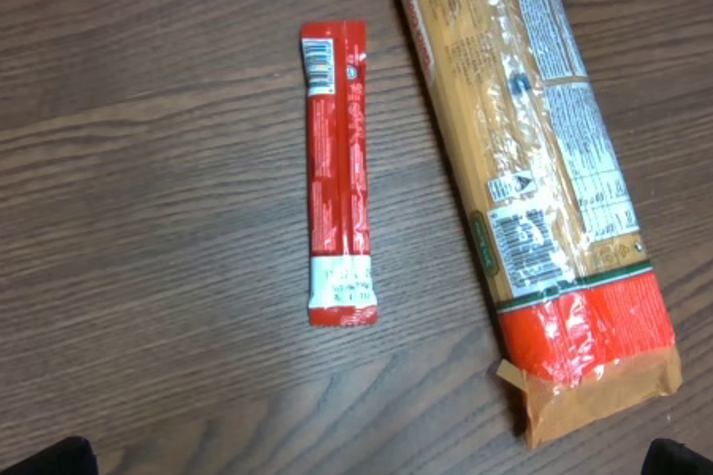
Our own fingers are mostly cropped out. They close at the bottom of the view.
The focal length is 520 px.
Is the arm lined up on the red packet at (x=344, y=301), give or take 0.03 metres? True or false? False
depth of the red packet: Approximately 0.250 metres
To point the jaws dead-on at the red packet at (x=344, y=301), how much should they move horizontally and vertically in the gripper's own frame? Left: 0.008 metres; down: 0.045 metres
